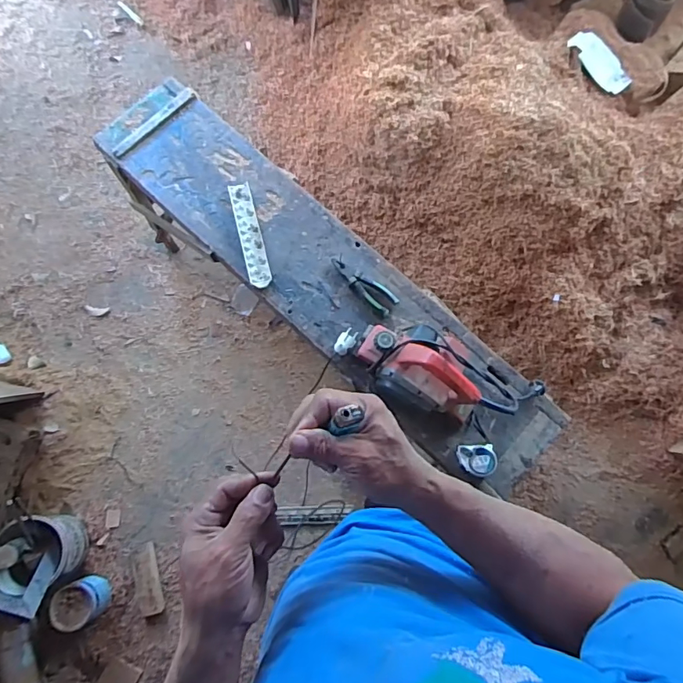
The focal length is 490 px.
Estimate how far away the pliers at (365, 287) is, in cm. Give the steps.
Edges: (333, 258), (391, 312)
Real size across the line of sight ≈ 17.8 cm
Apparent size = √((391 - 333)² + (312 - 258)²) = 79 px
Depth = focal length · real size / apparent size = 490 · 17.8 / 79 = 110.4 cm
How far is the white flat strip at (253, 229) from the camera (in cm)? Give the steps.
Edges: (238, 184), (262, 288)
Real size across the line of sight ≈ 24.4 cm
Apparent size = √((262 - 238)² + (288 - 184)²) = 107 px
Depth = focal length · real size / apparent size = 490 · 24.4 / 107 = 111.7 cm
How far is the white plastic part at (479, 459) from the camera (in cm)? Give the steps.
Edges: (457, 460), (498, 460)
Real size across the line of sight ≈ 8.2 cm
Apparent size = 498 - 457 = 41 px
Depth = focal length · real size / apparent size = 490 · 8.2 / 41 = 98.0 cm
